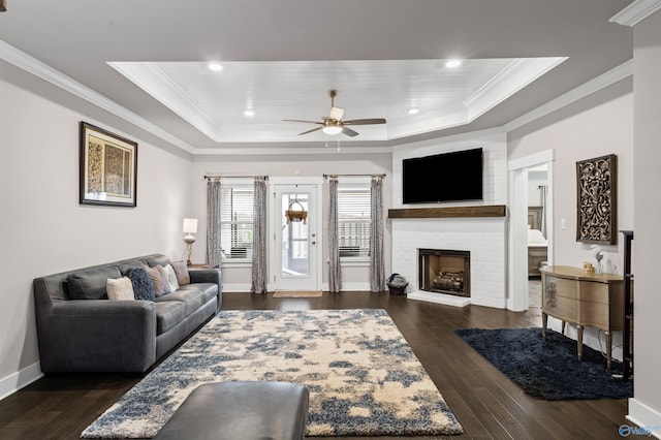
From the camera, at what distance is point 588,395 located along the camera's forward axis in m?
2.60

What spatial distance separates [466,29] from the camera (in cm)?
250

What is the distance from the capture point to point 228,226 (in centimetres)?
670

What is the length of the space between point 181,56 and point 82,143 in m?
1.55

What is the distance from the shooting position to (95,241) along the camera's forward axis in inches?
148

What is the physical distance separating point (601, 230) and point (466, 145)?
2.59 metres

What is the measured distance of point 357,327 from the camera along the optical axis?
4219 mm

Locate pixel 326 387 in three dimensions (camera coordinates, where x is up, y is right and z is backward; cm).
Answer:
(-130, -3, -268)

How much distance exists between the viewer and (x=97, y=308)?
2963 millimetres

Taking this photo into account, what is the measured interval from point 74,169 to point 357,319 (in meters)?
3.61

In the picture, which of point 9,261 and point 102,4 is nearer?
point 102,4

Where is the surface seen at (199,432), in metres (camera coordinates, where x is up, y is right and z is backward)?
(-0.85, -0.52, -1.39)

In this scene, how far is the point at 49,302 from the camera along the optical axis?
2.95m

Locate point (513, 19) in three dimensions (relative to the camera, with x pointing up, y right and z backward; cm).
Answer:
(138, 126, -238)

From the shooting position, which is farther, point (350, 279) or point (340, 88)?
point (350, 279)

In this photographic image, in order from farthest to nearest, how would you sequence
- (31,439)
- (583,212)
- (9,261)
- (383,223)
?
(383,223)
(583,212)
(9,261)
(31,439)

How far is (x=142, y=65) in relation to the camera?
3.53 metres

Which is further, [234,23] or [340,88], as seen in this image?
[340,88]

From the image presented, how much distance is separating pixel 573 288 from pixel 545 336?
0.89 meters

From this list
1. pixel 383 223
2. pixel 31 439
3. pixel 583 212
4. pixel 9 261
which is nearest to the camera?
pixel 31 439

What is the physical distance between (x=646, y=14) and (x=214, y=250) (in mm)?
6270

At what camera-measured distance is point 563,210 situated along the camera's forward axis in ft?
13.2

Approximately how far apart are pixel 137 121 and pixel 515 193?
535 centimetres
